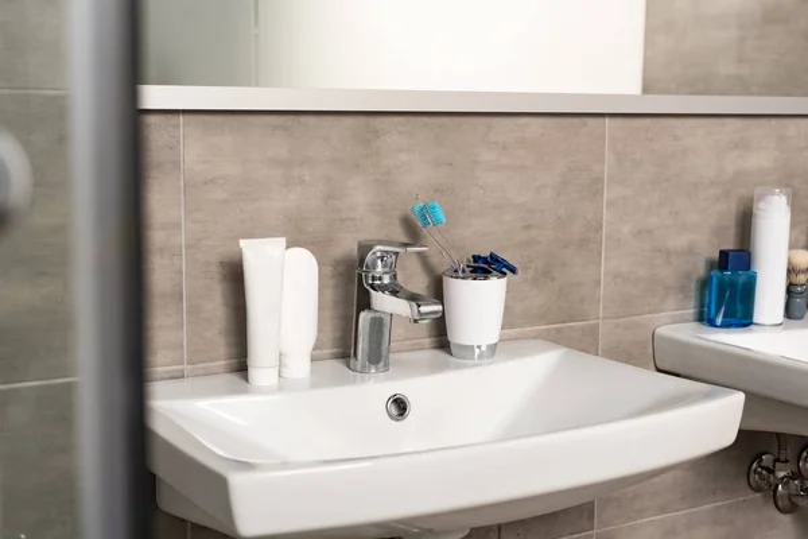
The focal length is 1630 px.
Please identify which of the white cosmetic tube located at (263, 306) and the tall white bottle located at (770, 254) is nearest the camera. white cosmetic tube
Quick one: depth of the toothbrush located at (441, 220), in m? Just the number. 1.99
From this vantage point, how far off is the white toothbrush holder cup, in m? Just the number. 2.03
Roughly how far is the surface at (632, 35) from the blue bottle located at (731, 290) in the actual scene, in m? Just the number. 0.38
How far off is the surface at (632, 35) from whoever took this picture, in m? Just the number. 2.27
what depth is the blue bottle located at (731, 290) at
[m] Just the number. 2.26
